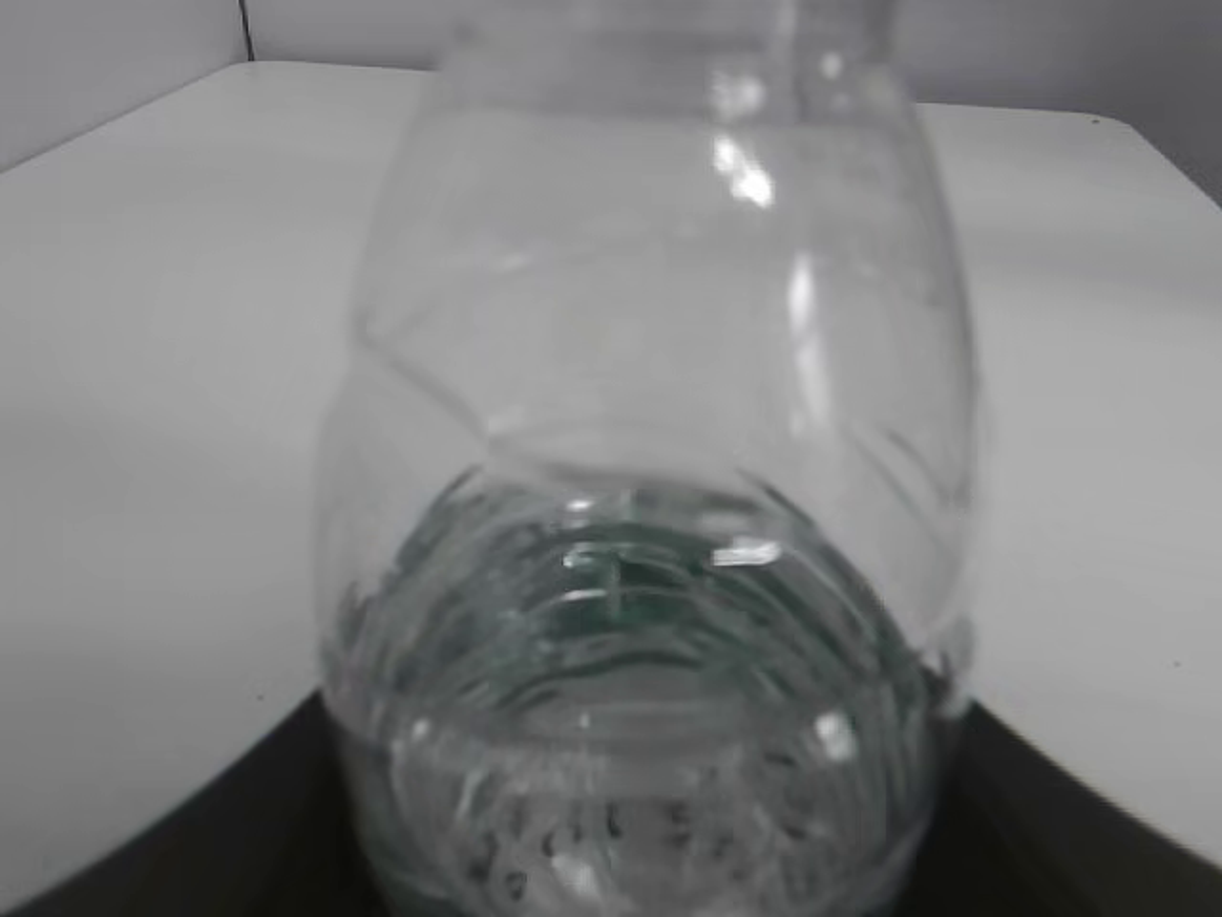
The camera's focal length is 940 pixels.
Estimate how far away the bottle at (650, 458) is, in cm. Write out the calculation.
Real size ≈ 20.3 cm
Opposite edges: (321, 458), (976, 458)
Apparent size = 976 − 321 = 655 px
Depth = focal length × real size / apparent size = 940 × 20.3 / 655 = 29.1 cm
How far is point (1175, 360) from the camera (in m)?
0.35
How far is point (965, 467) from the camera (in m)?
0.29
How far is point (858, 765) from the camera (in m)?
0.11
